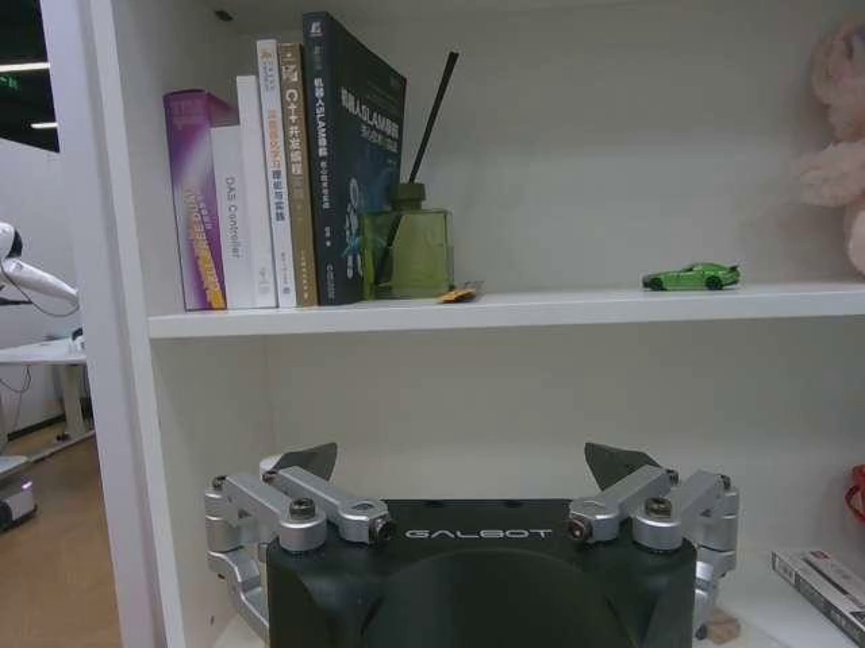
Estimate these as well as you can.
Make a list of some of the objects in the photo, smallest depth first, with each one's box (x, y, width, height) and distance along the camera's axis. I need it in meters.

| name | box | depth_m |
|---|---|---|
| brown book | [278, 43, 41, 263] | 0.463 |
| white book | [257, 39, 40, 269] | 0.465 |
| green toy car | [642, 263, 99, 29] | 0.471 |
| purple book | [164, 89, 73, 221] | 0.485 |
| white book | [237, 76, 40, 232] | 0.489 |
| white book | [211, 126, 65, 183] | 0.498 |
| dark blue book | [303, 12, 102, 293] | 0.517 |
| green glass bottle | [362, 182, 91, 118] | 0.537 |
| white box | [772, 549, 93, 99] | 0.553 |

